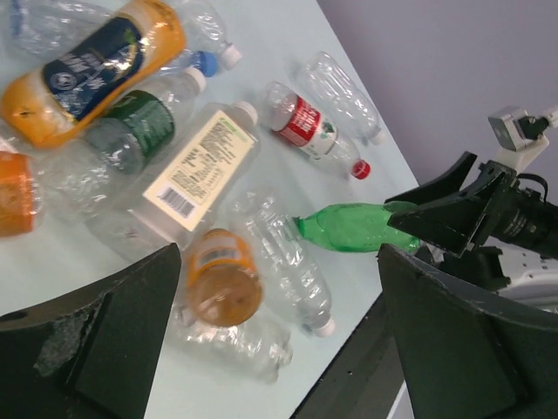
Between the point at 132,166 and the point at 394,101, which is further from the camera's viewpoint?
the point at 394,101

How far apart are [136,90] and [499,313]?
35.5 cm

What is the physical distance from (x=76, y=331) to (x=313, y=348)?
404 millimetres

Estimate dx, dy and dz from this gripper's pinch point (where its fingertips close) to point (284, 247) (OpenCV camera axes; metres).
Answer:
(0.005, 0.030, 0.313)

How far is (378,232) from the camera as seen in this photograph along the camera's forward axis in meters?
0.39

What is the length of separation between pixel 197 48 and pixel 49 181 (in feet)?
0.93

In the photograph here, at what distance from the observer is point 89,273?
1.000 ft

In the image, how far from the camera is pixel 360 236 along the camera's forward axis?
393 millimetres

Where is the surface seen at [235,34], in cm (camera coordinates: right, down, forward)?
(-7.6, -29.1, 55.6)

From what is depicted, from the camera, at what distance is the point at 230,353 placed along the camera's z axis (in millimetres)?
366

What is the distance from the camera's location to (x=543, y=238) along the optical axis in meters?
0.37

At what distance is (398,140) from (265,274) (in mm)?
598

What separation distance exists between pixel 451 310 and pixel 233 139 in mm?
308

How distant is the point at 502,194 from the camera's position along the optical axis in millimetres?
341

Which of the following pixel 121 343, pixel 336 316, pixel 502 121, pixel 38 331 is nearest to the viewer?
pixel 38 331

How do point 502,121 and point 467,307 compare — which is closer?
point 467,307

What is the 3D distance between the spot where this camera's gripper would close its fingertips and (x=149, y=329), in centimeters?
5.9

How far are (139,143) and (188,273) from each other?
5.05 inches

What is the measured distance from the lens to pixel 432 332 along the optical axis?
0.10 meters

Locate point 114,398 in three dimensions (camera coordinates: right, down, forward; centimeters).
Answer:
(-4.6, 5.1, 9.3)

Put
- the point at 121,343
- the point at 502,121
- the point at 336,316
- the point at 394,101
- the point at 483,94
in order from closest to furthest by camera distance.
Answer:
the point at 121,343, the point at 502,121, the point at 336,316, the point at 483,94, the point at 394,101

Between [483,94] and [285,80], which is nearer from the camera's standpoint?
[285,80]

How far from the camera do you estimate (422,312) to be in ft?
0.34

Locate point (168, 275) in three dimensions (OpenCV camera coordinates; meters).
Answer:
(-0.046, 0.025, 0.137)

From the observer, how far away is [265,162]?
49.5cm

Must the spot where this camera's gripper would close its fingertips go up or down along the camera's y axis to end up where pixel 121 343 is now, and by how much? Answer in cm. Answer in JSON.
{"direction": "down", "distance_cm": 2.0}

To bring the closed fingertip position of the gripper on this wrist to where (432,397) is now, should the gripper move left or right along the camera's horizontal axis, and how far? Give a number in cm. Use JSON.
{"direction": "right", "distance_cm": 4.5}
